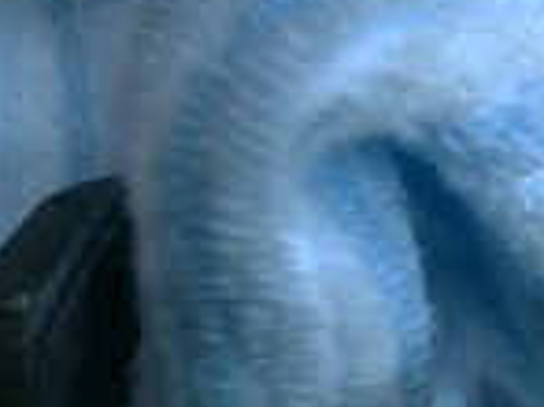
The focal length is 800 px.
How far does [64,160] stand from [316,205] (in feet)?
0.139

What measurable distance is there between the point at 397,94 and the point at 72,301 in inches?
1.39

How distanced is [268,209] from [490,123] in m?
0.022

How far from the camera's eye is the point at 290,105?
0.073 metres

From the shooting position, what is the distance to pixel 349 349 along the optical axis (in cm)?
7.4

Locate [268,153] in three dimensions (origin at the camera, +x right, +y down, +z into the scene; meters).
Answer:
(0.000, -0.005, 0.074)

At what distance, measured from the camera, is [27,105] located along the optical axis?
105 mm

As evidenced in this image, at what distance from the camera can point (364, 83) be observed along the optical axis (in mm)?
72

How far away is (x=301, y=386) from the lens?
2.89 inches

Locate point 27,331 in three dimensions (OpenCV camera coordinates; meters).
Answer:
(-0.020, 0.010, 0.066)

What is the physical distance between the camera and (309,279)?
7.3 cm

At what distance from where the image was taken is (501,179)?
0.078 m

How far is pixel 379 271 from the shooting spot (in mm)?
76

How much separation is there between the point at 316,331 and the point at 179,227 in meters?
0.016

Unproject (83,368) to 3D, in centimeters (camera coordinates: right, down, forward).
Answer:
(-1.8, 1.6, 7.7)

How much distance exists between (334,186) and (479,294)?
26 millimetres

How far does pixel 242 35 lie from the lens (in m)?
0.075
